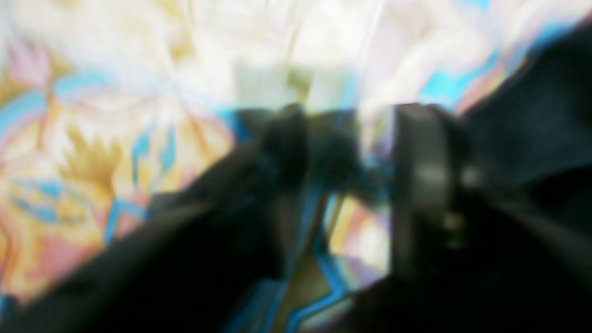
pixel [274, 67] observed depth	4.7 inches
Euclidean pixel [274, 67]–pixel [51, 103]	2.4 inches
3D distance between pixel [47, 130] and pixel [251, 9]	2.5 inches
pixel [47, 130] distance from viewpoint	4.9 inches
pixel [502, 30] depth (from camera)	4.6 inches
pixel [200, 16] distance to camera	4.6 inches
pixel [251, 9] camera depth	4.6 inches
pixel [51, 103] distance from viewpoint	4.8 inches
